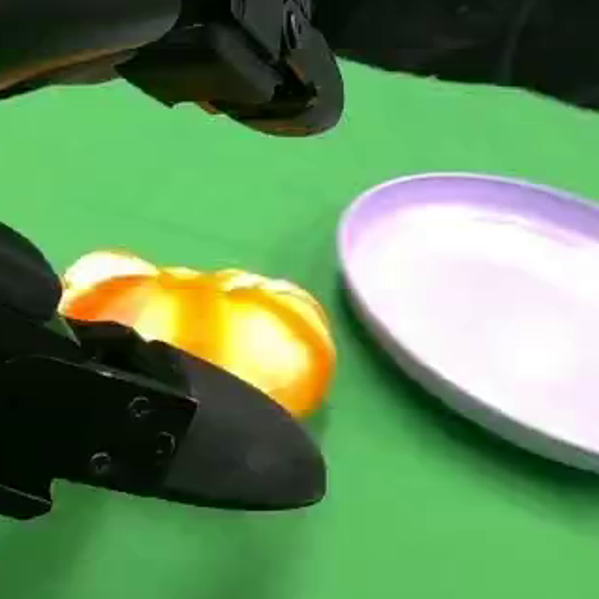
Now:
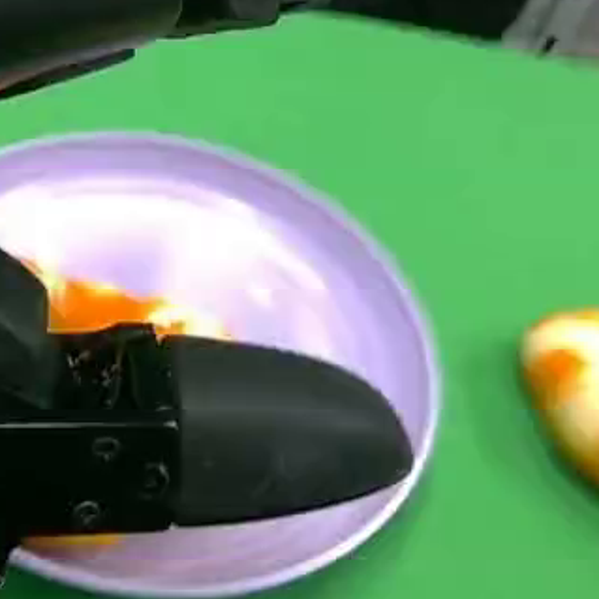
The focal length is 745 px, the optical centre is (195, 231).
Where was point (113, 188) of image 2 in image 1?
[491, 222]
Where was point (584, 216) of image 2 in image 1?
out of view
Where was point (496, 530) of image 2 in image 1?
out of view
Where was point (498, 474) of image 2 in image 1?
out of view
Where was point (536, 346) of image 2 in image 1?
out of view
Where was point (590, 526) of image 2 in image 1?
out of view
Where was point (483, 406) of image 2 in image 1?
out of view
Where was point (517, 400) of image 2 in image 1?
out of view
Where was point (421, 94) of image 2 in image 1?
out of view
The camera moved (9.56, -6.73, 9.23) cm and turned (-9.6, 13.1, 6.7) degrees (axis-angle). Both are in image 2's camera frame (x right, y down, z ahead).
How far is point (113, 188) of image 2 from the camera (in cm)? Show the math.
In image 1: (491, 222)
Lens distortion: small
Without the rotation = (491, 222) rotated by (9.6, -13.1, -6.7) degrees = (301, 76)
Shift in x = 301 - 113 = 188 px
Pixels from centre = 301 - 195 = 106 px
Depth = (focal length * move right - pixels from centre * move ahead) / shift = (745 * 9.56 - 106 * 9.23) / 188 = (7122.2 - 978.38) / 188 = 6143.82 / 188 = 32.7 cm
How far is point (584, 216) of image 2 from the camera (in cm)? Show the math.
In image 1: out of view, so can't triangulate
Depth ≈ 39.5 cm
